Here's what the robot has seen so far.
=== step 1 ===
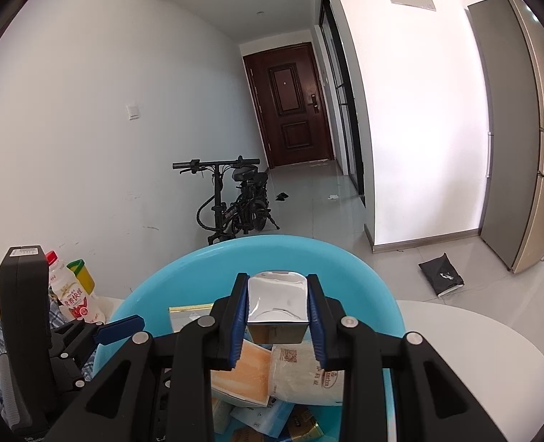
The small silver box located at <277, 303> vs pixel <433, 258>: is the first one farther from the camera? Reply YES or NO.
NO.

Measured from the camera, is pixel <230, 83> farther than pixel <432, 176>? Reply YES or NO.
YES.

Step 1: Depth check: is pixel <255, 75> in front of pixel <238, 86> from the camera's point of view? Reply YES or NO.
NO.

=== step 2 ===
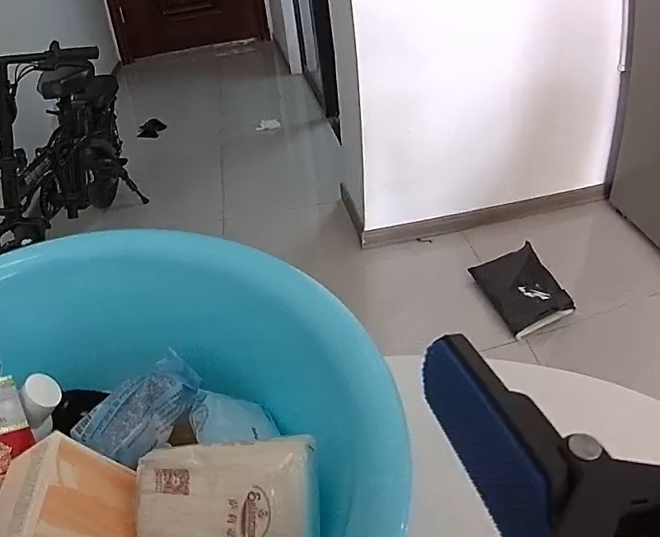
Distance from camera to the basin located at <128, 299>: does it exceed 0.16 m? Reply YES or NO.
YES.

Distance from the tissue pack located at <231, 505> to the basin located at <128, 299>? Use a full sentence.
The distance from the basin located at <128, 299> to the tissue pack located at <231, 505> is 0.15 m.

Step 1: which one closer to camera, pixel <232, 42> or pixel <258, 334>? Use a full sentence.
Of pixel <232, 42> and pixel <258, 334>, the camera is closer to pixel <258, 334>.

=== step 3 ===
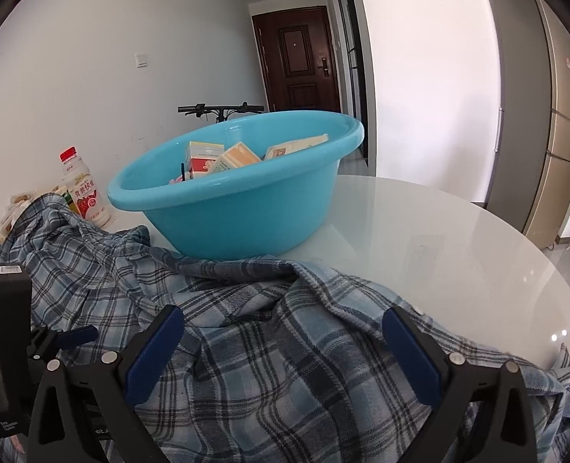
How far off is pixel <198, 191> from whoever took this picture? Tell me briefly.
The depth of pixel <198, 191> is 0.14 m.

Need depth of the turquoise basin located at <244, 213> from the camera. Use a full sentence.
The estimated depth of the turquoise basin located at <244, 213> from the camera is 0.18 m.

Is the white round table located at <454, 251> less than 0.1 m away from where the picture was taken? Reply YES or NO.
NO.

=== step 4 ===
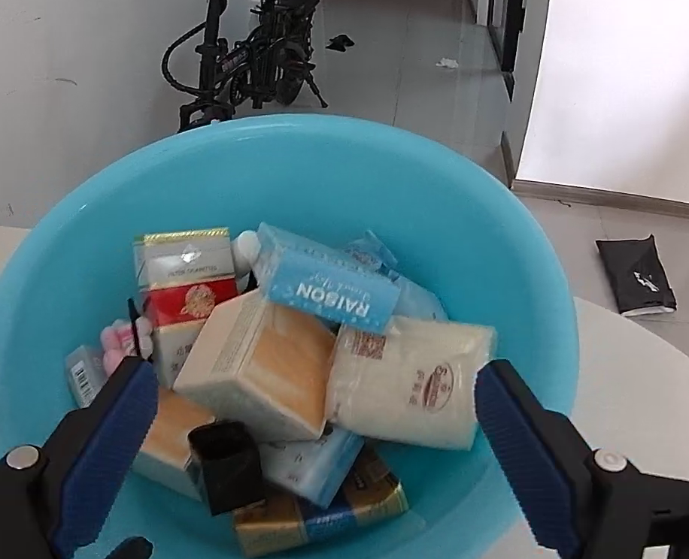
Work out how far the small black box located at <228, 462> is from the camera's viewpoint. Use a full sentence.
The small black box located at <228, 462> is at a depth of 0.20 m.

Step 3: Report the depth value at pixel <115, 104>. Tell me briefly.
From the lens, pixel <115, 104> is about 0.81 m away.

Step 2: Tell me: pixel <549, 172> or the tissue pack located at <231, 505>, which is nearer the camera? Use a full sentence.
In the depth comparison of pixel <549, 172> and the tissue pack located at <231, 505>, the closer one is the tissue pack located at <231, 505>.

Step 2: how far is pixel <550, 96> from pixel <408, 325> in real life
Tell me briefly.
As the crow flies, pixel <408, 325> to pixel <550, 96> is 0.83 m.

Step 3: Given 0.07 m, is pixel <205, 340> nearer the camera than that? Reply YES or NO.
NO.

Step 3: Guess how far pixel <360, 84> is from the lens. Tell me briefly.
Pixel <360, 84> has a depth from the camera of 1.90 m.

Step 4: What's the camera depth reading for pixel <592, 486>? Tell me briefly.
Pixel <592, 486> sits 0.07 m from the camera.

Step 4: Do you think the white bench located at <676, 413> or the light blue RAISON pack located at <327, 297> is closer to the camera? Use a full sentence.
For the white bench located at <676, 413> versus the light blue RAISON pack located at <327, 297>, closer to the camera is the light blue RAISON pack.

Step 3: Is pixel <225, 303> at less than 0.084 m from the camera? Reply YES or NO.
NO.

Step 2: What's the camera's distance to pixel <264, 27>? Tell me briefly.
The camera depth at pixel <264, 27> is 3.59 m.

